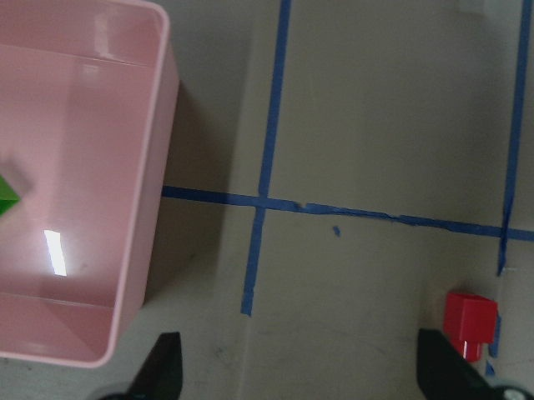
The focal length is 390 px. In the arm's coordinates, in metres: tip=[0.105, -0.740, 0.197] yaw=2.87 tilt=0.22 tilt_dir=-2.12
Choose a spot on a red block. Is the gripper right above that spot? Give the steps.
Red block: pixel (470, 322)
Going straight down, the gripper lands at: (269, 284)
Error right in the image ≈ 0.172 m
Error up in the image ≈ -0.034 m
Image right, in the arm's axes = (cos(yaw), sin(yaw)) = (cos(2.87), sin(2.87)) = (-0.963, 0.268)
Image up, in the arm's axes = (-sin(yaw), cos(yaw)) = (-0.268, -0.963)
Move = error right × image right + error up × image up = 0.172 × (-0.963, 0.268) + (-0.034) × (-0.268, -0.963) = (-0.157, 0.079) m
Goal = tip + move = (0.105, -0.740) + (-0.157, 0.079) = (-0.052, -0.661) m
Length of the move = √((-0.157)² + 0.079²) = 0.176 m
Lined up (within 0.02 m)? 0.176 ≥ 0.02, so no
